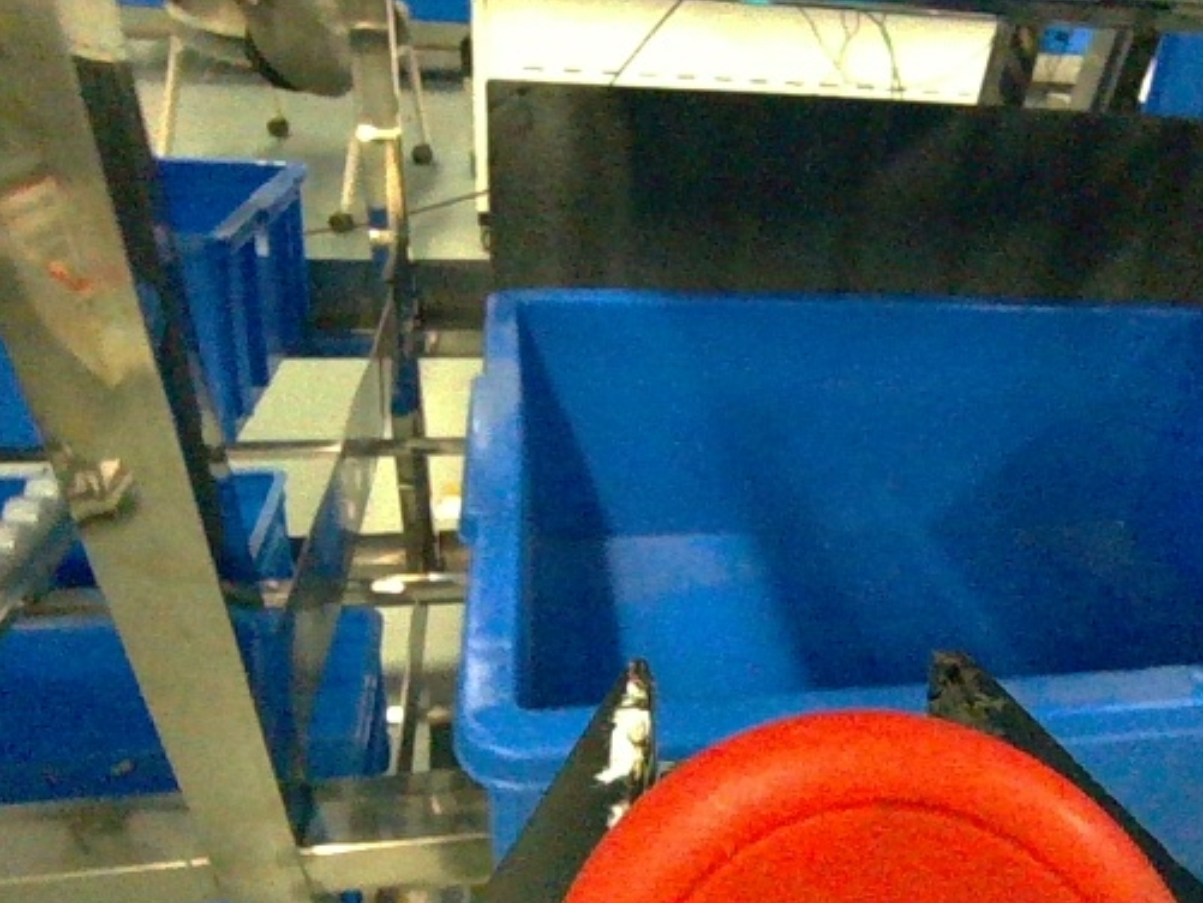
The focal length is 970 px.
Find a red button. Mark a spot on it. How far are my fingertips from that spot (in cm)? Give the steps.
Where the fingertips would meet: pixel (795, 690), depth: about 10.0 cm
Red button: pixel (868, 882), depth: about 6.0 cm
Ahead = object depth - fingertip depth = 6.0 - 10.0 = -4.0 cm
Right of the fingertips: about 0.1 cm
Down from the fingertips: about 0.3 cm
Total distance = sqrt(ahead^2 + right^2 + down^2) = sqrt((-4.0)^2 + 0.1^2 + 0.3^2) = 4.0 cm
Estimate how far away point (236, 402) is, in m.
0.77
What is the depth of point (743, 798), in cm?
6.3
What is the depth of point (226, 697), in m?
0.35
